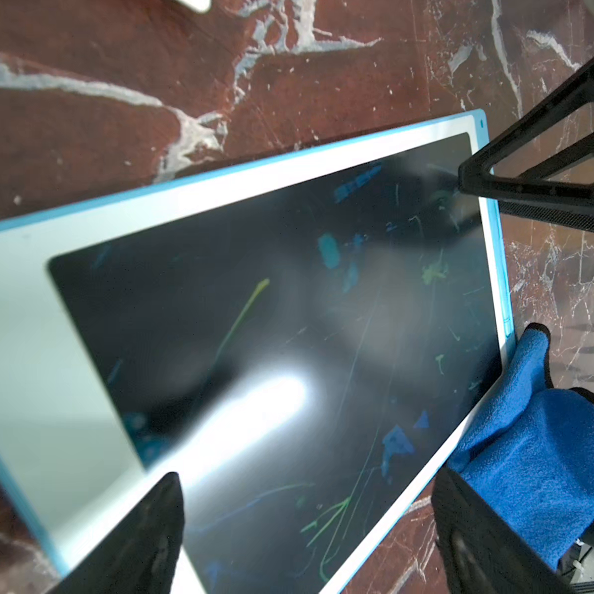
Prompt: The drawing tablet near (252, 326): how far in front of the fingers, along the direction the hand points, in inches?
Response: 2.0 in

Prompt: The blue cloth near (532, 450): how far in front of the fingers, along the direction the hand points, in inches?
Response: 3.8 in

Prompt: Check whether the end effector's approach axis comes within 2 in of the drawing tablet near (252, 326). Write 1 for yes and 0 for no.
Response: 1

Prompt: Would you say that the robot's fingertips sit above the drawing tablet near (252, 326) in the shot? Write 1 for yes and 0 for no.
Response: 0

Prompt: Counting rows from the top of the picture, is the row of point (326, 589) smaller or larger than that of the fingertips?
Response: Larger

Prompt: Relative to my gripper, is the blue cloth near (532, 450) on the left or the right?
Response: Right

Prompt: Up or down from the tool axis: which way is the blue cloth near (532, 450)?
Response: Down

